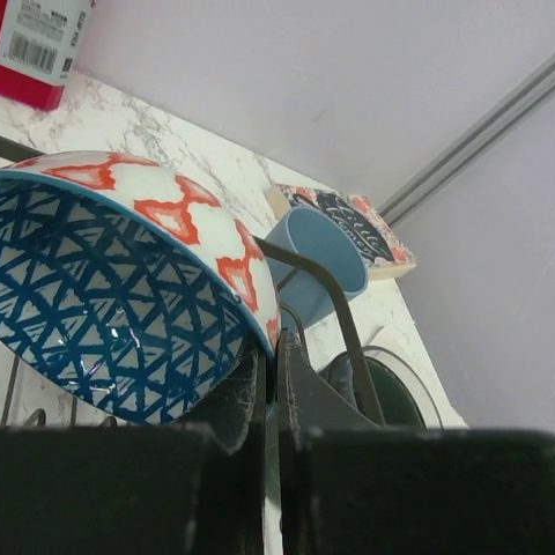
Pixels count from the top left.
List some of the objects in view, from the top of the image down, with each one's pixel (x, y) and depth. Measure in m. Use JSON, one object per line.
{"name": "light blue cup", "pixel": [305, 231], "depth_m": 0.350}
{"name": "patterned book", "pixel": [385, 256], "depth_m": 0.555}

